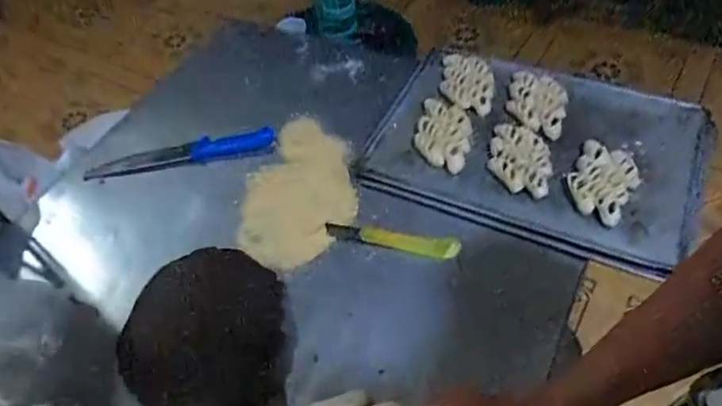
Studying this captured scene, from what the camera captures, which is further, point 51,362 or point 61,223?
point 61,223

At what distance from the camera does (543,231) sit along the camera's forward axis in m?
0.710

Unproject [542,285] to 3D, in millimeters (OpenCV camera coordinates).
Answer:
(226, 103, 680)

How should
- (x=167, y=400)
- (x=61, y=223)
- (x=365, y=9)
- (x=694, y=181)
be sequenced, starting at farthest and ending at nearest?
1. (x=365, y=9)
2. (x=61, y=223)
3. (x=694, y=181)
4. (x=167, y=400)

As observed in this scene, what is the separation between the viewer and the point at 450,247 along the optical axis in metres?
0.716

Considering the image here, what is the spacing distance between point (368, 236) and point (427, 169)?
12.9 cm

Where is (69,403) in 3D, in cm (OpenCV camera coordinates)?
(-34.2, 23.5, 64.2)

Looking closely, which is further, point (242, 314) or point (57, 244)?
point (57, 244)

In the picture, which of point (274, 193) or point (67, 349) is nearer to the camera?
point (67, 349)

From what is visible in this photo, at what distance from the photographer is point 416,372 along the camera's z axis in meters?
0.652

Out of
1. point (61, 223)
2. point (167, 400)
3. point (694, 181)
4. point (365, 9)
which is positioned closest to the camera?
point (167, 400)

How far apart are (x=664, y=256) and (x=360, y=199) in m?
0.394

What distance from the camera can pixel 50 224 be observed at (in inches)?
32.78

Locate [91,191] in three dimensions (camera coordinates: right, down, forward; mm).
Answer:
(-424, -18, 860)

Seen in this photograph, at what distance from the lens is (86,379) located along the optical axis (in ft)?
2.154

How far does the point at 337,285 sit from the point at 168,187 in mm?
340

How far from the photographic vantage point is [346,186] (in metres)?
0.814

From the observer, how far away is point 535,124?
797mm

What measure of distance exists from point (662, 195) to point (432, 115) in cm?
32.3

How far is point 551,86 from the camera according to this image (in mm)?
837

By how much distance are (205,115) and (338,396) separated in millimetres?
555

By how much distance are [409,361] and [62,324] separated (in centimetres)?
43.5

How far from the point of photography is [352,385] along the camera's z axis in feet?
2.105
